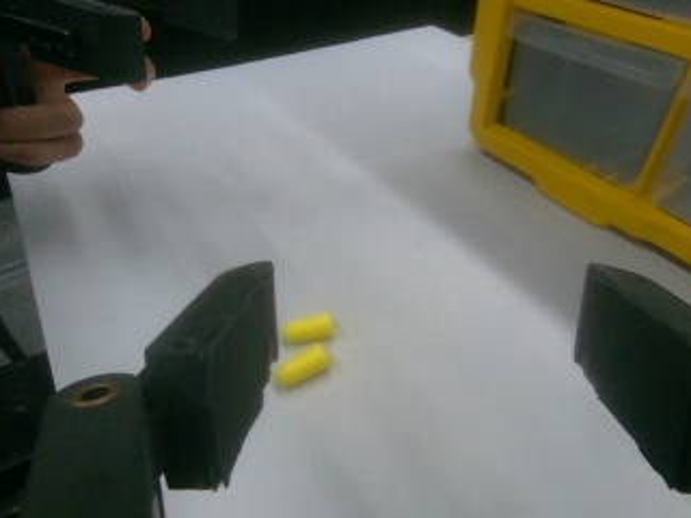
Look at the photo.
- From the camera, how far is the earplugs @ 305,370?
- 21.0 centimeters
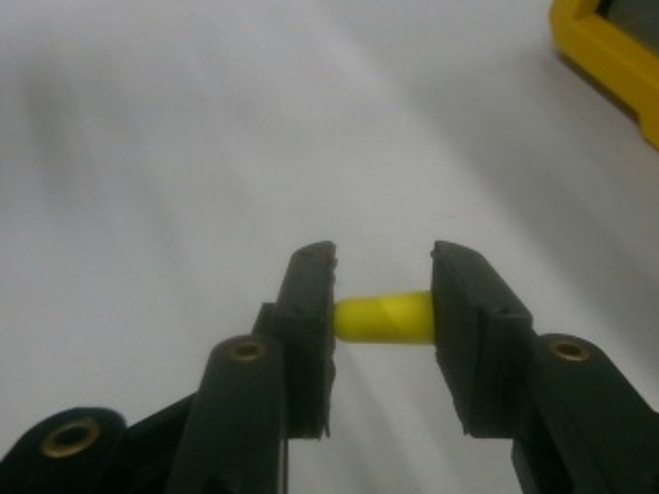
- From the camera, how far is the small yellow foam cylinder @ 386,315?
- 8.2 centimeters
